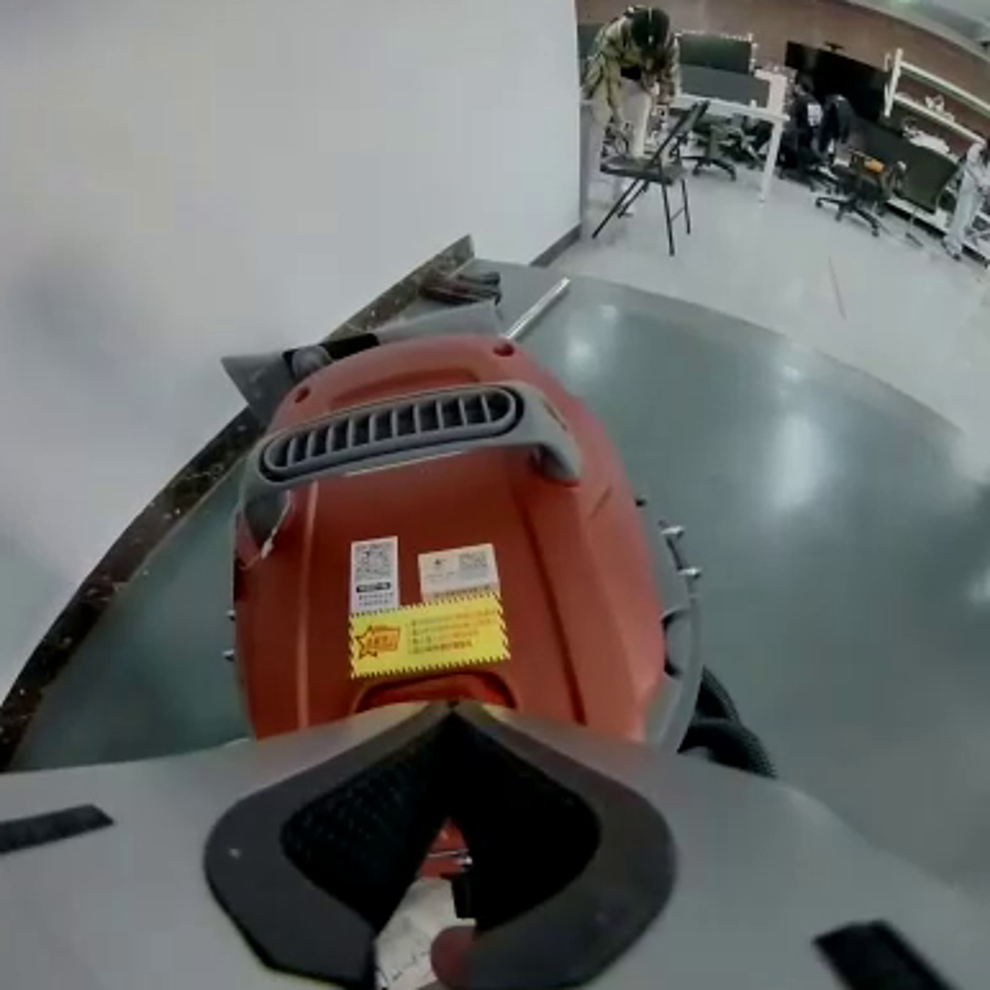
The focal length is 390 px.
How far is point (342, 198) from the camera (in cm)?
75.0
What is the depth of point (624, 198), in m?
1.742
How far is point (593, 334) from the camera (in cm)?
88.2
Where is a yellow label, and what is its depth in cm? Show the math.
Location: (429, 632)
Edges: (350, 653), (504, 623)
Span in the image = sqrt((504 - 350)^2 + (653 - 623)^2) = 157 px
Actual span ≈ 6.1 cm
Distance = focal length * actual span / span in the image = 390 * 6.1 / 157 = 15.2 cm
